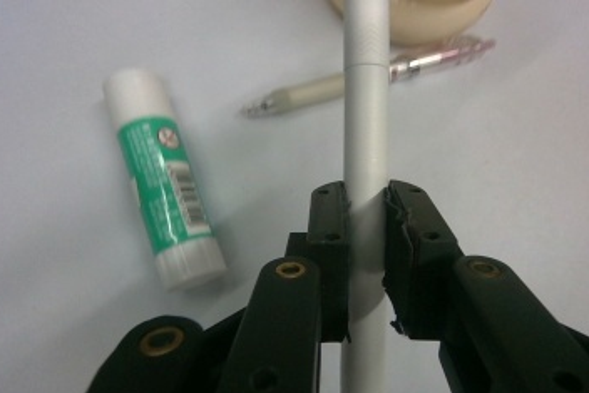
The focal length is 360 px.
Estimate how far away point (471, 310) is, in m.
0.06
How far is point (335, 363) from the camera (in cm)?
15.7
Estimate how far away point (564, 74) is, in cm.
21.9
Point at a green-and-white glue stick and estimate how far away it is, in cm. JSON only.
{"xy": [161, 179], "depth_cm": 14.3}
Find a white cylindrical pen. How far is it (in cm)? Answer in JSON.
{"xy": [365, 101], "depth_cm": 8.5}
